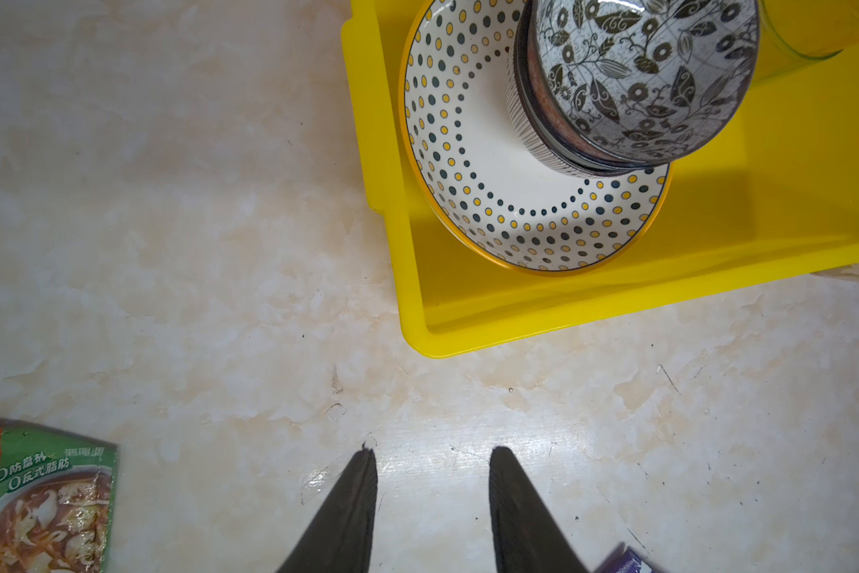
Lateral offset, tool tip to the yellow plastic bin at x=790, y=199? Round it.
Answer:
32 centimetres to the right
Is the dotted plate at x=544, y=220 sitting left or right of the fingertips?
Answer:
Right
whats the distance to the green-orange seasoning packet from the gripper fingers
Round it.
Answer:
30 centimetres
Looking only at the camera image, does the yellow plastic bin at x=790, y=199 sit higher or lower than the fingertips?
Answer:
Higher
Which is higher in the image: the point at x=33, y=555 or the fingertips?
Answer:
The fingertips
